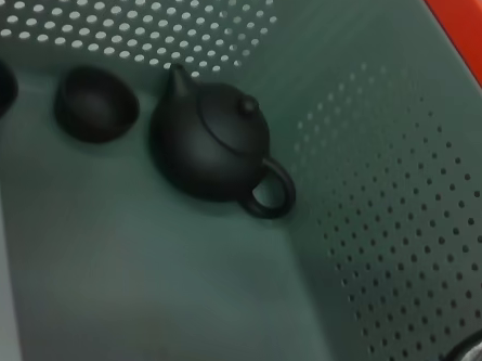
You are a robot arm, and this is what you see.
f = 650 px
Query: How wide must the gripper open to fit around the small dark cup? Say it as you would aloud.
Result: forty-four millimetres
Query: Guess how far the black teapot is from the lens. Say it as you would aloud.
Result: three hundred eighty-two millimetres
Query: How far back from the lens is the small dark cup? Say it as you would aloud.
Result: three hundred seventy-seven millimetres
